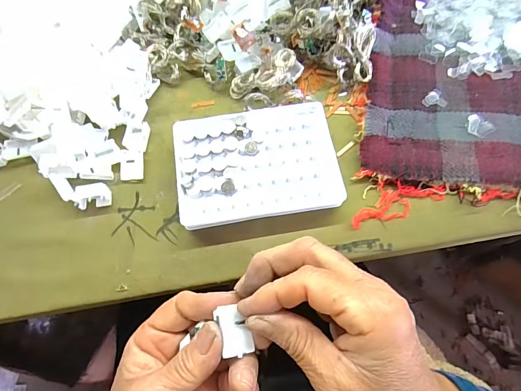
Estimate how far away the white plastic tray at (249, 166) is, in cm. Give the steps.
Endpoints: (176, 178), (336, 153)
Physical span ≈ 13.5 cm
Span in the image = √((336 − 176)² + (178 − 153)²) = 162 px
Focal length ≈ 350 px
Depth = focal length × physical span / span in the image = 350 × 13.5 / 162 = 29.2 cm
